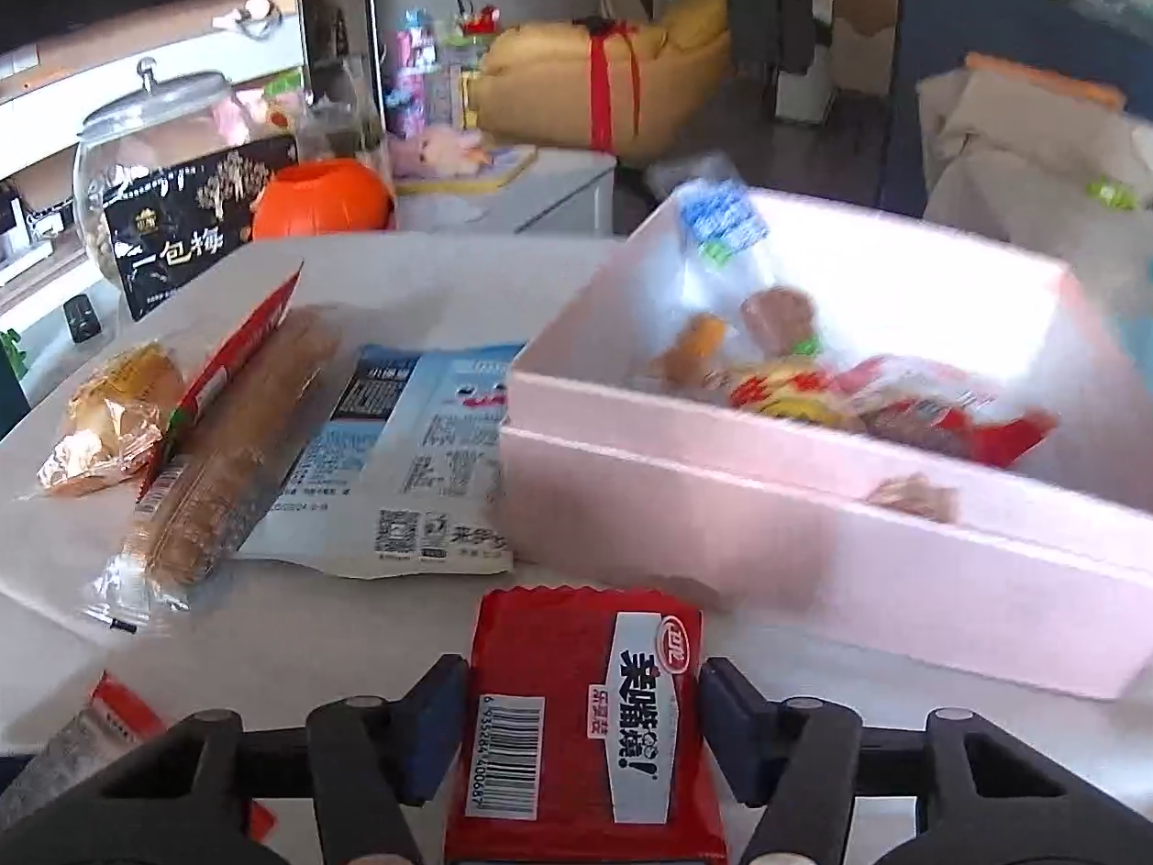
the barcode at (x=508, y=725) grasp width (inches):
0.5
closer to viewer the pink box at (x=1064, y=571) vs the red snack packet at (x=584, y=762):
red snack packet
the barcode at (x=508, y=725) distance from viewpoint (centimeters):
11.4
